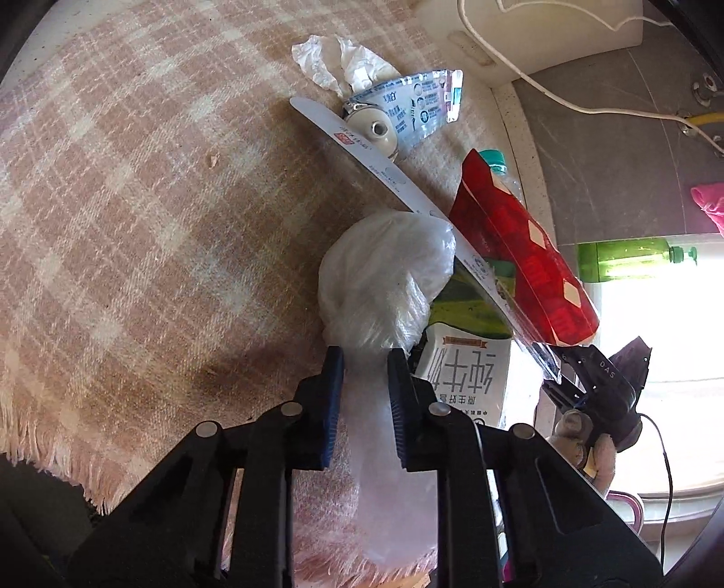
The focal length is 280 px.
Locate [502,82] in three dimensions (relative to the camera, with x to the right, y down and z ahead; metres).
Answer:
(0.260, -0.385, 0.371)

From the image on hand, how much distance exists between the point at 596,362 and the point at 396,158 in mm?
262

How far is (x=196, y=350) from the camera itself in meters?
0.099

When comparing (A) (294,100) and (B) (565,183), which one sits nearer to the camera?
(A) (294,100)

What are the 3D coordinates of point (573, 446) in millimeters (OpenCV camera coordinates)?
(213, 161, 188)

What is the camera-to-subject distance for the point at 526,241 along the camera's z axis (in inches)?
5.41

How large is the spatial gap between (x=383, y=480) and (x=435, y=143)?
0.253 metres

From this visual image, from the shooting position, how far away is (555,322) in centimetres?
13.1

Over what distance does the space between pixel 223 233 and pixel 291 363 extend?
6.9 centimetres

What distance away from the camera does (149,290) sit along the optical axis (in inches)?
3.42

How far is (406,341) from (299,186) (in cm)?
9.2

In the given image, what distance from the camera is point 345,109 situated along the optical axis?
15.1 cm

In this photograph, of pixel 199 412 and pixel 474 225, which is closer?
pixel 199 412

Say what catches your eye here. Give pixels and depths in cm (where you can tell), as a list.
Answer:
- milk carton (466, 376): 13.2 cm
- knotted clear plastic bag (385, 276)

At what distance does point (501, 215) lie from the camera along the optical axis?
0.145 m

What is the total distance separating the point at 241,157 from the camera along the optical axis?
0.113m

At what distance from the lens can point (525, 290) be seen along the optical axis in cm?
14.0
